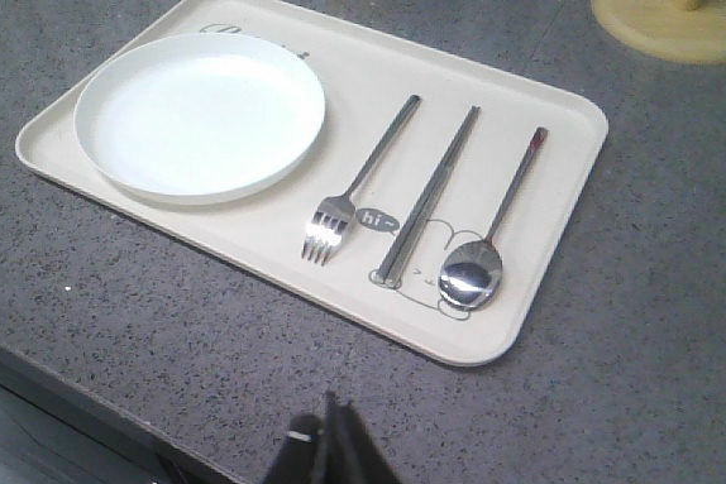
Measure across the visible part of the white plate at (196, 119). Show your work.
Actual span: about 18.3 cm
Edges: (75, 118), (323, 118)
Apparent span = 323 - 75 = 248 px
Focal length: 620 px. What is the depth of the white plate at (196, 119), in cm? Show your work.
Depth = focal length * actual span / apparent span = 620 * 18.3 / 248 = 45.8 cm
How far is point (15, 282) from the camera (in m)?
0.398
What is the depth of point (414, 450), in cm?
33.4
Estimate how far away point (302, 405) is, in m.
0.349
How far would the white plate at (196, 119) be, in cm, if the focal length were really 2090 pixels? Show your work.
Depth = focal length * actual span / apparent span = 2090 * 18.3 / 248 = 154.2 cm
